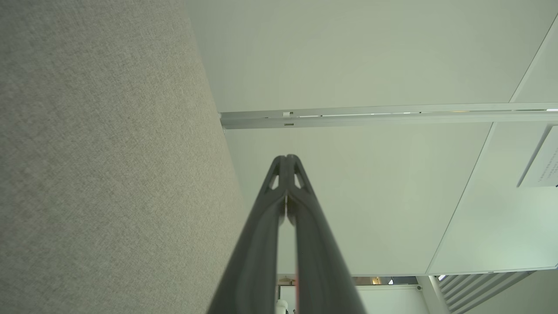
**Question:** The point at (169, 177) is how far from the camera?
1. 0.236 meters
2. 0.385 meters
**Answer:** 1

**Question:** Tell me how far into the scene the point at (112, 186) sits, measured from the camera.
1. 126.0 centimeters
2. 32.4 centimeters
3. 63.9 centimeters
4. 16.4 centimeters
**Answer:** 4

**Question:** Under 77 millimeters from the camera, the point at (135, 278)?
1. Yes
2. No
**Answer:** 2

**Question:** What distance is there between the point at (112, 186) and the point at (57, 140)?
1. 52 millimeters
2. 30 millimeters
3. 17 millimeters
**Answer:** 1

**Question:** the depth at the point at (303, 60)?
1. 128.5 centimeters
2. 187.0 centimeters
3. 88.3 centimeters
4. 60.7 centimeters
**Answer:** 4

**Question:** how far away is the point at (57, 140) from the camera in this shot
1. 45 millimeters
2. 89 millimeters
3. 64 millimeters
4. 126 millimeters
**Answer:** 4

